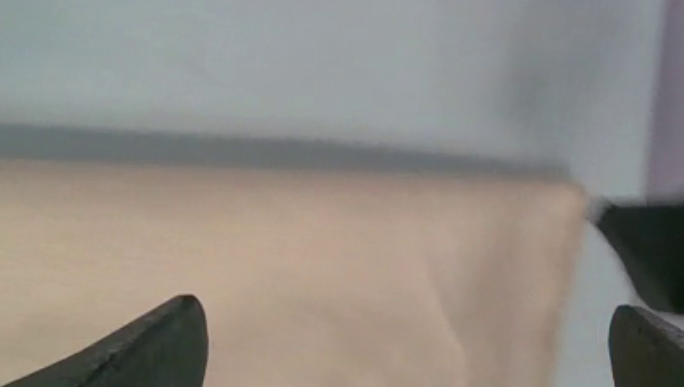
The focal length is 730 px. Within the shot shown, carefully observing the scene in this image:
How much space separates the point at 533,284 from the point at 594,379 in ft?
0.644

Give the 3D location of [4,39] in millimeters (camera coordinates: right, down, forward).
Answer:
(-83, -38, 190)

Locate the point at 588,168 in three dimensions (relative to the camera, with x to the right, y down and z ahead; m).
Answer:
(0.182, -0.018, 0.526)

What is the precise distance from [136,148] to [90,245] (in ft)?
0.103

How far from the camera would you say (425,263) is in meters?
0.357

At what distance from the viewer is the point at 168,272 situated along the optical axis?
0.237 m

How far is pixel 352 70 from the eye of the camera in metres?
0.298

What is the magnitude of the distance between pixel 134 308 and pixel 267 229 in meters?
0.059

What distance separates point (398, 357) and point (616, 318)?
0.713ft

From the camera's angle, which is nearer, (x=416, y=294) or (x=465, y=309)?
(x=416, y=294)

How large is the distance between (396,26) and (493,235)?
0.149 metres

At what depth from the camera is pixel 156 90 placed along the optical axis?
22.7 cm

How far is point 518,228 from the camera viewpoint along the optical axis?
1.442 ft

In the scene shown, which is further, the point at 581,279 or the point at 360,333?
the point at 581,279

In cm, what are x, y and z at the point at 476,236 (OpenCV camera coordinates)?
(7.4, 2.4, 39.7)

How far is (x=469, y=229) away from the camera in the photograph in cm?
38.9

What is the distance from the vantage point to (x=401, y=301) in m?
0.345

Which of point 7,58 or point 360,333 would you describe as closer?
point 7,58

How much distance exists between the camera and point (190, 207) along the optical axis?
0.241m

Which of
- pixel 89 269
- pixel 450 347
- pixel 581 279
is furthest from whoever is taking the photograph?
pixel 581 279

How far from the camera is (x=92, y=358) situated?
0.111 metres

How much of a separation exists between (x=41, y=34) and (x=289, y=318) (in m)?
0.136

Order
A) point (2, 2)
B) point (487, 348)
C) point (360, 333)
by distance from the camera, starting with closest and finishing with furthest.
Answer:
point (2, 2)
point (360, 333)
point (487, 348)
